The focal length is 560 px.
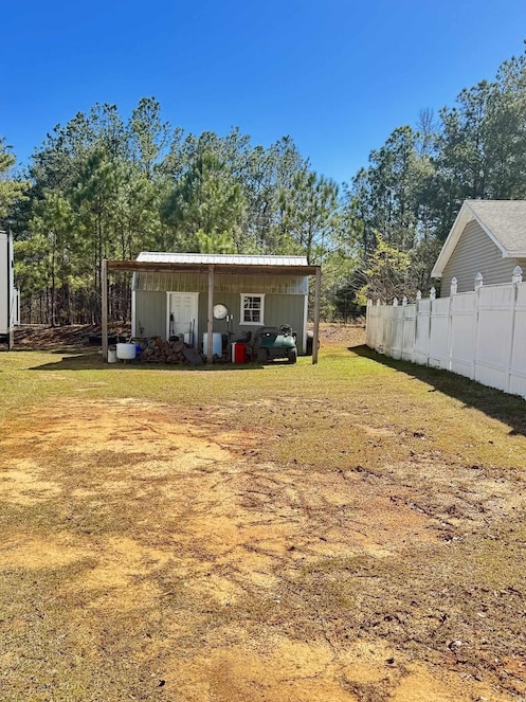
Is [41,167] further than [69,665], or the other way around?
[41,167]

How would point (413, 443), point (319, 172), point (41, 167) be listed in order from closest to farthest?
point (413, 443)
point (319, 172)
point (41, 167)

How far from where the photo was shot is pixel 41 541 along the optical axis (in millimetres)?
3448

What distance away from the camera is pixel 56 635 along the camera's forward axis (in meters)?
2.42

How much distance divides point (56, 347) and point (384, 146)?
80.0 feet

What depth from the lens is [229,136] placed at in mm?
37607

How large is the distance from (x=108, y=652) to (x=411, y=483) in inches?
127

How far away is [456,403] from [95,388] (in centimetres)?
654

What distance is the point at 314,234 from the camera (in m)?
30.1

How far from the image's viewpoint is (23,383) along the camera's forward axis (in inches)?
425

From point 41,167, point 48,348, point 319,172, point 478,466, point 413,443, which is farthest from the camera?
point 41,167

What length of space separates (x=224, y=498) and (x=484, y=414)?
4.75 m

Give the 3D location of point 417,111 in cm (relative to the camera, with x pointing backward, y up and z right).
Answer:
(-3772, 1562, 1010)

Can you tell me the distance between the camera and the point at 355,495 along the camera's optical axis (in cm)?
453

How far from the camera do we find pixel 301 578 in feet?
9.99

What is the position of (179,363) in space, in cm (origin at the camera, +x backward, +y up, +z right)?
(-1588, -37, -240)

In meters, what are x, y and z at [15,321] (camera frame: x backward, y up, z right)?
(-11.75, 0.63, -5.29)

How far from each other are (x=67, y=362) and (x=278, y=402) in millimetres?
8893

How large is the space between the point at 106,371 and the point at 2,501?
9.84m

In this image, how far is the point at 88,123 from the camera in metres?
37.5

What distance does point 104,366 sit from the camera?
1479cm

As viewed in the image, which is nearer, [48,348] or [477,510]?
[477,510]

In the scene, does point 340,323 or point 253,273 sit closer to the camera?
point 253,273
